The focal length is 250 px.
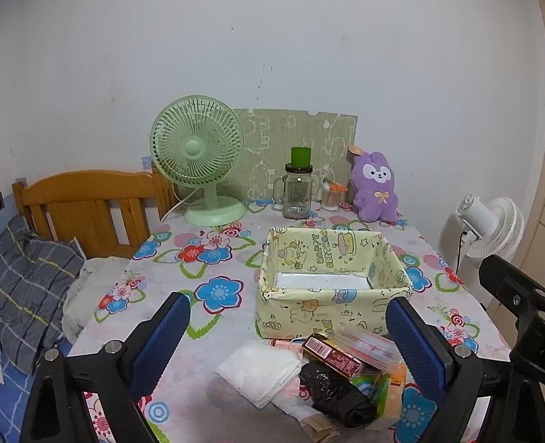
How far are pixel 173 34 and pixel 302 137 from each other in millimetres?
526

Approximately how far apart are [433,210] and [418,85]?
1.527 ft

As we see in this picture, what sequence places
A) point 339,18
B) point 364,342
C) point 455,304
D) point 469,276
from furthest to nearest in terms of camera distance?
point 469,276 > point 339,18 > point 455,304 > point 364,342

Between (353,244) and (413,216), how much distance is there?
1.859 ft

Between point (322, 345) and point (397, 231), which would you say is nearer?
point (322, 345)

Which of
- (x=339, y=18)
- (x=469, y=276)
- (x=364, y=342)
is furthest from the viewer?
(x=469, y=276)

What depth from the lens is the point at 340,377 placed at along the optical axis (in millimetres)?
227

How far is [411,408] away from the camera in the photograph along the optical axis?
20.1 cm

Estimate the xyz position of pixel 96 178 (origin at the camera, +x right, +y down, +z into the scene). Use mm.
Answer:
(-623, -151, 715)

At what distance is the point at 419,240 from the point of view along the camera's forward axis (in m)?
0.564

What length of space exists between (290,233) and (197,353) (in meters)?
0.234

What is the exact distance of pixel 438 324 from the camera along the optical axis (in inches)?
12.43

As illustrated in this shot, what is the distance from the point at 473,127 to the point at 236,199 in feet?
2.946

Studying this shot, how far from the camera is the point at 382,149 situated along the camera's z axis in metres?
0.718

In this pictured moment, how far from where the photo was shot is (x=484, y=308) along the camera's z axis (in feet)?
3.431

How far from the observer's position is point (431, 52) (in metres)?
0.556

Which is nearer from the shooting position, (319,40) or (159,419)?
(159,419)

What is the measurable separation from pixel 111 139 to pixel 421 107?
3.406ft

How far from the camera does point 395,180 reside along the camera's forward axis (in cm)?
76.1

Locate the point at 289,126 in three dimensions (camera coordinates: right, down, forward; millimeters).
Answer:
(46, -280, 695)

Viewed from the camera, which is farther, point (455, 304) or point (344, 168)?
point (344, 168)

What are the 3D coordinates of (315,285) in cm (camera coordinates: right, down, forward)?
(7.2, 10.9, 40.9)

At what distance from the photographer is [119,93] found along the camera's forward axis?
2.048 feet
